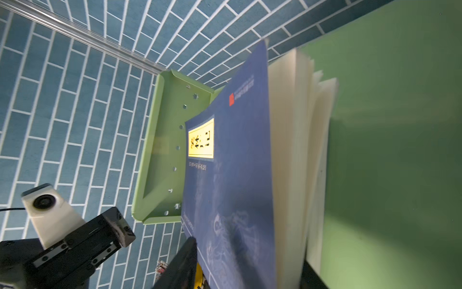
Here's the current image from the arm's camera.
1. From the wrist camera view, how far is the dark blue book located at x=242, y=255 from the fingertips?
15 mm
